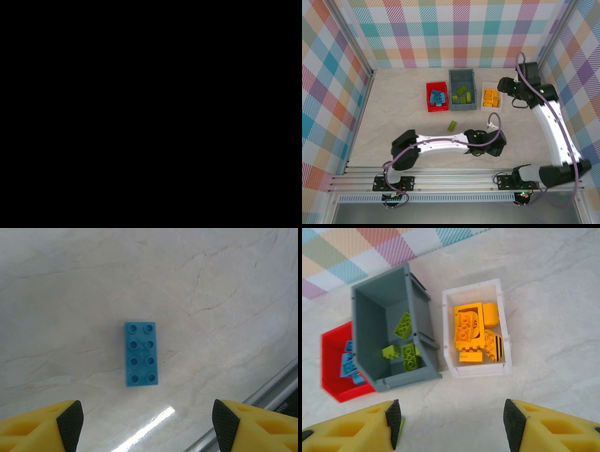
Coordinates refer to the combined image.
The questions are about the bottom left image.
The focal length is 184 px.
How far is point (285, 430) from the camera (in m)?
0.064
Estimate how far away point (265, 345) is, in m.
0.232
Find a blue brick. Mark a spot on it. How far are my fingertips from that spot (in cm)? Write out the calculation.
Where the fingertips would meet: pixel (147, 409), depth ~ 9.3 cm
Blue brick: pixel (141, 354), depth ~ 17.9 cm
Ahead = object depth - fingertip depth = 17.9 - 9.3 = 8.6 cm
Right of the fingertips ~ -0.6 cm
Down from the fingertips ~ -2.2 cm
Distance = sqrt(ahead**2 + right**2 + down**2) = sqrt(8.6**2 + (-0.6)**2 + (-2.2)**2) = 8.9 cm
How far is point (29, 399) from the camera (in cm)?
17.4
